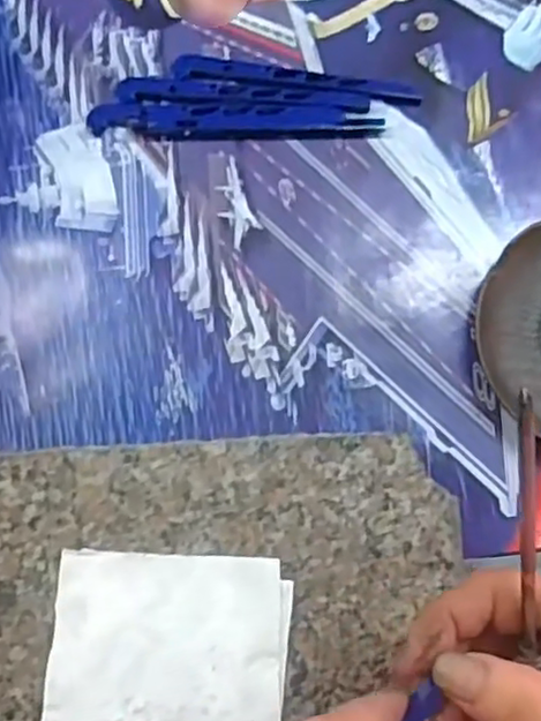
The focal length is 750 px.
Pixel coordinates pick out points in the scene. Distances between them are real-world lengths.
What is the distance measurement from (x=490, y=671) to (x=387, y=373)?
0.16m

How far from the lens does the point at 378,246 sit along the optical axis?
36.9 centimetres

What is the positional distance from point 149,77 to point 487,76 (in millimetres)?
168

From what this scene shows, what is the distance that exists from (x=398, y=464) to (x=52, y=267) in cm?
19.0

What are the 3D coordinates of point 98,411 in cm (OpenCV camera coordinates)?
(-7.9, 2.5, 36.2)

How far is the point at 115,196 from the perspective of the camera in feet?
1.25

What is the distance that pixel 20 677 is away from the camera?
319mm

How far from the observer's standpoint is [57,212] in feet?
1.25

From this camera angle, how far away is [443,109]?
0.38 meters

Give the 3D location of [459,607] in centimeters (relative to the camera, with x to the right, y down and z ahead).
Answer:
(6.3, 8.3, 24.0)

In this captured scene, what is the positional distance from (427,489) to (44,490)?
166 millimetres

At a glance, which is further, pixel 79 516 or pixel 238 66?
pixel 238 66

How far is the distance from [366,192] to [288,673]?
0.750ft

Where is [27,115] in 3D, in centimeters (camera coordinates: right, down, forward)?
(-11.6, -11.7, 39.2)

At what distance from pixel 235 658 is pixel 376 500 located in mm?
90

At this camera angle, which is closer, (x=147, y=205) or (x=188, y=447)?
(x=188, y=447)

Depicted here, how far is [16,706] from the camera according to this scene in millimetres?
317

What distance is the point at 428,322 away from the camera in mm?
360

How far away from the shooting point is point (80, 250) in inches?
14.90

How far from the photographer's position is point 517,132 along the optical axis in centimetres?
37.7

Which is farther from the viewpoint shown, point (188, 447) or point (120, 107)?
point (120, 107)
